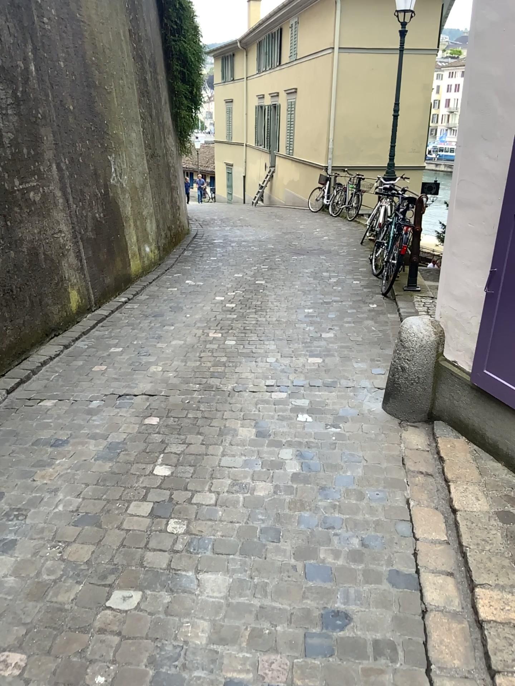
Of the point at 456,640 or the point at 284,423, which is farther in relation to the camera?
the point at 284,423

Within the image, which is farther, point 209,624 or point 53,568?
point 53,568

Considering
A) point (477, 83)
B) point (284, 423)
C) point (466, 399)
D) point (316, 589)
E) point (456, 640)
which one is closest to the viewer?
point (456, 640)

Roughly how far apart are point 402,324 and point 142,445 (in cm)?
156

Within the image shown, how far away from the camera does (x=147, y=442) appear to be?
9.77 feet

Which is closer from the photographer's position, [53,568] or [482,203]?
[53,568]

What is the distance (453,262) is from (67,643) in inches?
91.0

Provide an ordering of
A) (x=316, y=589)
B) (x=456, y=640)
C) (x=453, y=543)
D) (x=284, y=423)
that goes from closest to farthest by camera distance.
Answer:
1. (x=456, y=640)
2. (x=316, y=589)
3. (x=453, y=543)
4. (x=284, y=423)

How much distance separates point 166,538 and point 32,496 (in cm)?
70

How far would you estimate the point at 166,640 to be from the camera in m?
1.78

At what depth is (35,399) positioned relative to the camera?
11.6ft

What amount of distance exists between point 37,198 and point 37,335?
1032 millimetres

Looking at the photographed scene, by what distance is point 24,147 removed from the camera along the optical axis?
13.6 feet

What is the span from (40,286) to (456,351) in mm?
3019

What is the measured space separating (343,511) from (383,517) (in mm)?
165

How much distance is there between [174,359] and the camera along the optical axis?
415cm

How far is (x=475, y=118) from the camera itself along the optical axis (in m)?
2.66

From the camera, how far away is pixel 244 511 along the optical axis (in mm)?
2406

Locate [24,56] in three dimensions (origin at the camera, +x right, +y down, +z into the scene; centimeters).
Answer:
(-171, -206, 421)

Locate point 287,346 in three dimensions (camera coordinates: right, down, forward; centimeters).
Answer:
(23, 8, 438)

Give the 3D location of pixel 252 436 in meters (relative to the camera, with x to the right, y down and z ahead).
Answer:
(-0.02, 0.54, 3.03)

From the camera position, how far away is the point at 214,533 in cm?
227

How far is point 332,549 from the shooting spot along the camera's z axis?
218 cm
